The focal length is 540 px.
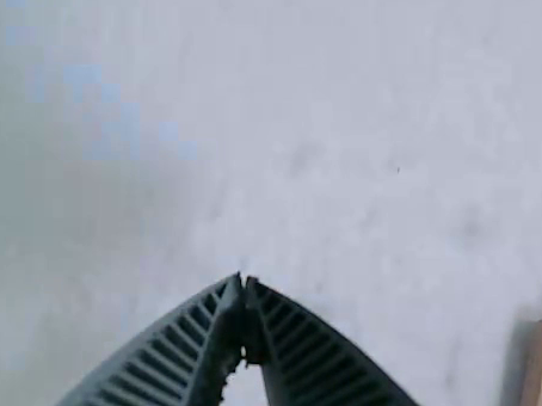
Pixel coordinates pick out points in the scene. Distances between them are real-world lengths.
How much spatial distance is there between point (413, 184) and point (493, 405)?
7.4cm

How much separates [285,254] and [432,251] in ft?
0.16

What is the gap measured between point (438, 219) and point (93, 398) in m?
0.13

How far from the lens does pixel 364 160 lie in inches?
7.05

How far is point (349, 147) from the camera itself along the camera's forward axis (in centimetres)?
17.9

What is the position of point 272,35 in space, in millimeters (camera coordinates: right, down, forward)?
(1, -57, 183)

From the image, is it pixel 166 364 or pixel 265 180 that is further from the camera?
pixel 265 180

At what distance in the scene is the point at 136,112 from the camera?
17.6 centimetres

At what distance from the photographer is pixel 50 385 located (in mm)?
164

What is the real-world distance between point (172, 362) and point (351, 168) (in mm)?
101

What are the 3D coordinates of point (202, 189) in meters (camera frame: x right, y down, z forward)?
(-0.022, -0.004, 0.174)

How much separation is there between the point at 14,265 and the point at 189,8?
10.0cm

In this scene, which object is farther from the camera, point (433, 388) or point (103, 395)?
point (433, 388)

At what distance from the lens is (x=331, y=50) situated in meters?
0.18

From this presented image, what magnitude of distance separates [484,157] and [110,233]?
4.95 inches

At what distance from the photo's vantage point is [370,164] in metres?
0.18

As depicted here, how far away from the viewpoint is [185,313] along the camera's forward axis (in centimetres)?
11.0

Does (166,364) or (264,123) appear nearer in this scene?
(166,364)

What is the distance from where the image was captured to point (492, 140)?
183mm

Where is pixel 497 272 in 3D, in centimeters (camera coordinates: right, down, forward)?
(7.4, 2.3, 17.8)

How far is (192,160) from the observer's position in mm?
175
